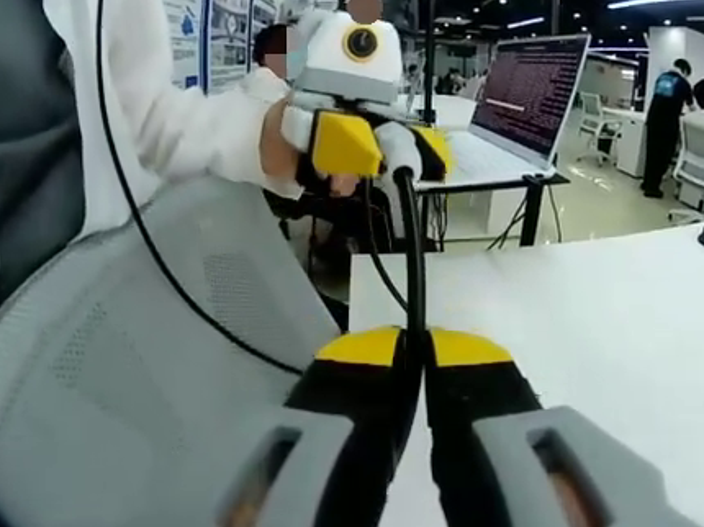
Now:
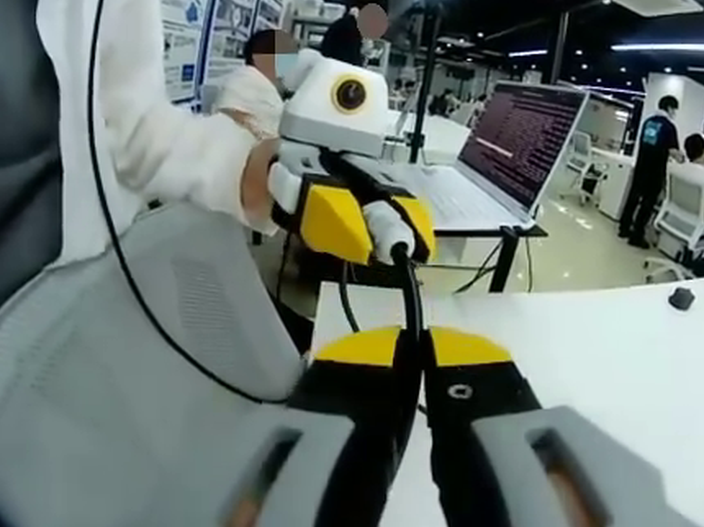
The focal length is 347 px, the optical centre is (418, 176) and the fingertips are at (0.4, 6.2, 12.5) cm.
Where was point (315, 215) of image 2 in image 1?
[325, 138]
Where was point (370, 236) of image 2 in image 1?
[380, 152]
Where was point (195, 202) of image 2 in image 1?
[216, 174]
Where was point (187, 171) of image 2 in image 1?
[204, 145]
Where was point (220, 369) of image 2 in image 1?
[253, 339]
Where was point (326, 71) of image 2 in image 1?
[336, 24]
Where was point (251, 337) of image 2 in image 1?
[285, 308]
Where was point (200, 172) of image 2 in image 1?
[217, 144]
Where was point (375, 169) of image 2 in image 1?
[389, 111]
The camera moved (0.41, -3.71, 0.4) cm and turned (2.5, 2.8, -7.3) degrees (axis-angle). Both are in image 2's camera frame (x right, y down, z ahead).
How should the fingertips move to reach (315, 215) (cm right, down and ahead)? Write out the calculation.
Match in image 1: (325, 138)
Lens distortion: small
Corrected for the turn = (325, 138) rotated by (-2.5, -2.8, 7.3) degrees = (312, 140)
Shift in y = 140 − 215 = -75 px
Pixels from centre = 140 − 176 = -36 px
Depth = (focal length × move down − pixels from centre × move ahead) / shift = (347 × (-3.71) − (-36) × 0.4) / (-75) = (-1287.37 − (-14.4)) / (-75) = -1272.97 / (-75) = 17.0 cm
Right of the camera ≈ -5.3 cm
Down from the camera ≈ 2.0 cm
Offset = (right, down, depth) − fingertips = (-5.3, 2.0, 17.0) − (0.4, 6.2, 12.5) = (-5.7, -4.2, 4.5) cm
Would closing now pinch that exact spot? no
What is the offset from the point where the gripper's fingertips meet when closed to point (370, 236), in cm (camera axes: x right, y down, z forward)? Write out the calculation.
Match in image 1: (380, 152)
Lens distortion: small
Corrected for the turn = (380, 152) rotated by (-2.5, -2.8, 7.3) degrees = (365, 161)
Shift in y = 161 − 236 = -75 px
Pixels from centre = 161 − 176 = -15 px
Depth = (focal length × move down − pixels from centre × move ahead) / shift = (347 × (-3.71) − (-15) × 0.4) / (-75) = (-1287.37 − (-6)) / (-75) = -1281.37 / (-75) = 17.1 cm
Right of the camera = (x − centre x) × depth / focal length = (370 − 418) × 17.1 / 347 = -2.4 cm
Down from the camera = (y − centre y) × depth / focal length = (236 − 176) × 17.1 / 347 = 3.0 cm
Offset = (right, down, depth) − fingertips = (-2.4, 3.0, 17.1) − (0.4, 6.2, 12.5) = (-2.8, -3.2, 4.6) cm
Would closing now pinch that exact spot? no
